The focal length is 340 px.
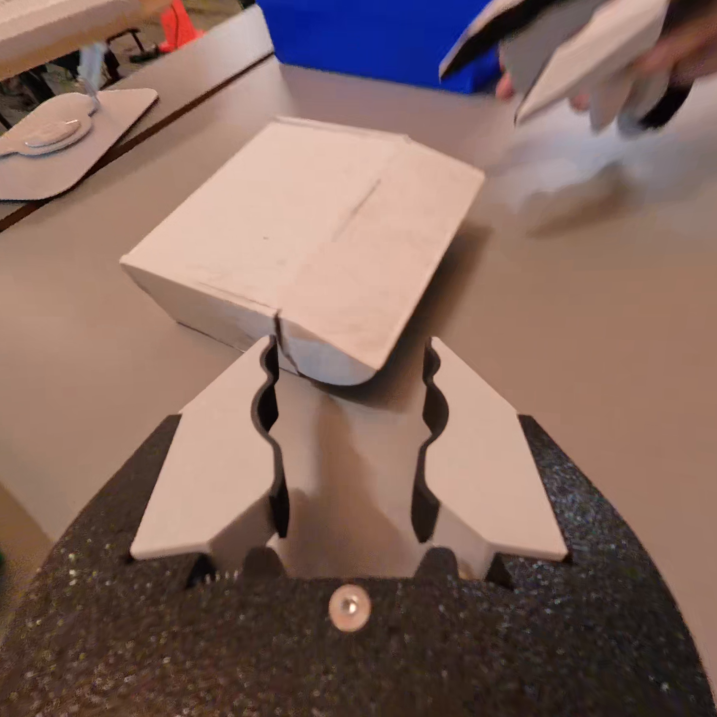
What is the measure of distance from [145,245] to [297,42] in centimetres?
38.2

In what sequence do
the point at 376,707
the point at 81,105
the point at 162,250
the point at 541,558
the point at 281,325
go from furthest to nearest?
the point at 81,105, the point at 162,250, the point at 281,325, the point at 541,558, the point at 376,707

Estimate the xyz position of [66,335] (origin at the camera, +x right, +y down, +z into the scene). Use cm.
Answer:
(-20.2, -1.5, 23.3)

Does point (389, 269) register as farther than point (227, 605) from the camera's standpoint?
Yes

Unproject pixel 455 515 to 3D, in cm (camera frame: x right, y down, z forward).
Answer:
(1.9, 3.1, 6.6)

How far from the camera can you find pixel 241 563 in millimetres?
65

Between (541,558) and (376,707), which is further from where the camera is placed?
(541,558)

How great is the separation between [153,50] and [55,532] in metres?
3.814

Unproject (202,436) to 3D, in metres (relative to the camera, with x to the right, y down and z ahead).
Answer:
(-0.039, 0.020, 0.083)

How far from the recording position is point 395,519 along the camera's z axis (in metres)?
0.151

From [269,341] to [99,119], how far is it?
48.0cm

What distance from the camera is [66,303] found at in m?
0.249

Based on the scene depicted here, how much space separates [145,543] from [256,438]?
0.030 metres

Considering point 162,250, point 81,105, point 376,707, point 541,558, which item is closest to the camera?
point 376,707

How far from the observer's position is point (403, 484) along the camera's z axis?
159 millimetres

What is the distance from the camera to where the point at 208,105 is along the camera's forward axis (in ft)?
1.334

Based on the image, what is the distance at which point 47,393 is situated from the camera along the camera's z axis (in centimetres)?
20.7

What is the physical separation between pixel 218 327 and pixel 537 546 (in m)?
0.183

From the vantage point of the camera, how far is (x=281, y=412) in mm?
185

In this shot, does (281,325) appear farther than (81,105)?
No

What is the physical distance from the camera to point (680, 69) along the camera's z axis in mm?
217

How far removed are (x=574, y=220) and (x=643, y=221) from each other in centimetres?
4.2

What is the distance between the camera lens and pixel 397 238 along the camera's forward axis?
0.180 metres
